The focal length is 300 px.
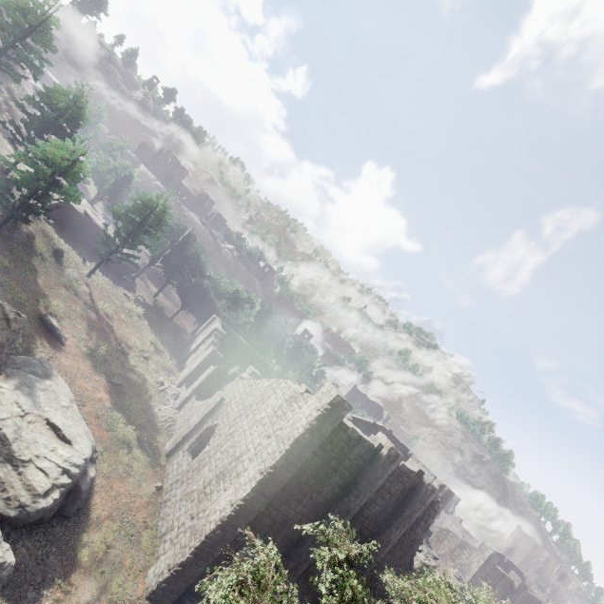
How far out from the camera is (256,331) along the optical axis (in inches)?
2499

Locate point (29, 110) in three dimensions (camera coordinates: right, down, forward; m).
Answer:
(-36.97, -25.84, 41.17)

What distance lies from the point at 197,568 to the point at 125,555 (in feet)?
11.7

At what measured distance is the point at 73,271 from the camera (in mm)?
28038

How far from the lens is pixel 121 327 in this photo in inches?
1189

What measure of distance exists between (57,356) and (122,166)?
133 ft

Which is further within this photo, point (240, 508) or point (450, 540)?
point (450, 540)

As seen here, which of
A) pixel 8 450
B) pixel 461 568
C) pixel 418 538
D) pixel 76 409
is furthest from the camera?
pixel 461 568

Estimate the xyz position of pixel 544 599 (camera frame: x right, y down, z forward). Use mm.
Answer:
(32148, 39520, 40356)

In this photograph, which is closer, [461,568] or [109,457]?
[109,457]

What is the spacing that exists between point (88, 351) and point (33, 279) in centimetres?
678

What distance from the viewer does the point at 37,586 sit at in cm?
1086

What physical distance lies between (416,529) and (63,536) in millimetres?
18994

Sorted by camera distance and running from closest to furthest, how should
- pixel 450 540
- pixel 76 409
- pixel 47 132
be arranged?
pixel 76 409, pixel 47 132, pixel 450 540

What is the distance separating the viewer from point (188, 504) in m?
17.0

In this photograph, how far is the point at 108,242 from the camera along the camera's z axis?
97.5ft

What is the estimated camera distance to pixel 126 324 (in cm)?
3153

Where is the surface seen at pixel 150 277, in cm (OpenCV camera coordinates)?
(-2955, -478, 5935)

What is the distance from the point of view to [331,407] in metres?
14.6

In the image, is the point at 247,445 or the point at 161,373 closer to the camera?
the point at 247,445

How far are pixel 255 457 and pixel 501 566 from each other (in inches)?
1935

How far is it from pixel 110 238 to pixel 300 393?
25121mm

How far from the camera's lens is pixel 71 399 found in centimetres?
1634
